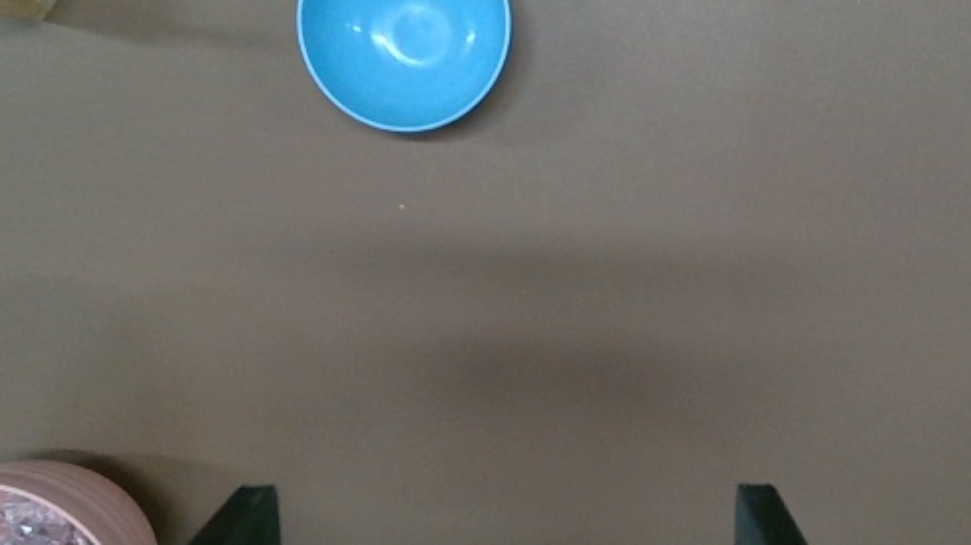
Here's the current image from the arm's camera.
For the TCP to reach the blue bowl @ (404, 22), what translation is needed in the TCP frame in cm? Head 9.5 centimeters left, 15.7 centimeters up and 37.2 centimeters forward.
